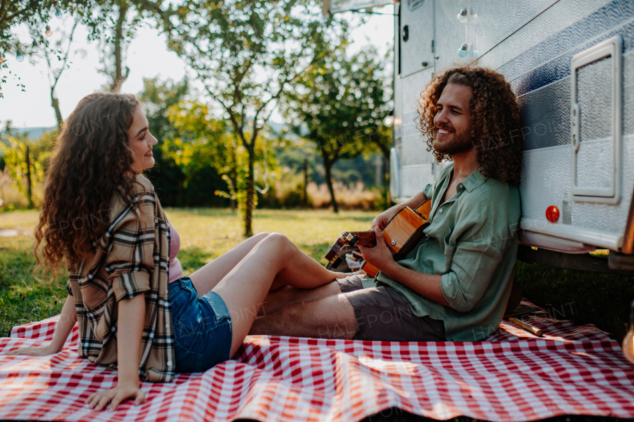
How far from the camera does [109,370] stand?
235 centimetres

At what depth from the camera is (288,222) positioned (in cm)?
1278

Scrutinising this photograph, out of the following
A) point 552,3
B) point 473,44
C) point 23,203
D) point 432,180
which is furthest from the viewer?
point 23,203

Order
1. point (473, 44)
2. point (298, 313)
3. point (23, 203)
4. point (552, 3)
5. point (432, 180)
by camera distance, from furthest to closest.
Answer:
point (23, 203) > point (432, 180) > point (473, 44) > point (298, 313) > point (552, 3)

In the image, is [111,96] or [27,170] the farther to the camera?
[27,170]

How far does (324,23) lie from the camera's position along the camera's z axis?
27.8ft

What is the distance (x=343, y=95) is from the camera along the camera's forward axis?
70.6 feet

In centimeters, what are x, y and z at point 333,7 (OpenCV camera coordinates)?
(19, -226, 576)

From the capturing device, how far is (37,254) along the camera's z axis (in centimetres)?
232

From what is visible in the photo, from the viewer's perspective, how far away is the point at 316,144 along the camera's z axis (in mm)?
22115

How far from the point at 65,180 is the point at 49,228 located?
206 millimetres

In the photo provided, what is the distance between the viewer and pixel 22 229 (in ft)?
31.3

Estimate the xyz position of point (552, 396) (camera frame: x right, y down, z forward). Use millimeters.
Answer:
(915, 720, 2068)

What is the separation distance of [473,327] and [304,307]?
0.89 meters

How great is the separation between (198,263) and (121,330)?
13.3ft

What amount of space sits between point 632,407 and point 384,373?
3.12 feet

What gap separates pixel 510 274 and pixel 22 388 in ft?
7.54

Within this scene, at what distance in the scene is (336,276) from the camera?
130 inches

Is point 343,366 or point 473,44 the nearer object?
point 343,366

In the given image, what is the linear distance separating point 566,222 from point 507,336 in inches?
31.9

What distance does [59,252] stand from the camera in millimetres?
2170

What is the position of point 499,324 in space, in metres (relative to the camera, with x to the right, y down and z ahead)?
(1.00, 0.62, 2.90)

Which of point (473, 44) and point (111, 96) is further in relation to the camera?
point (473, 44)
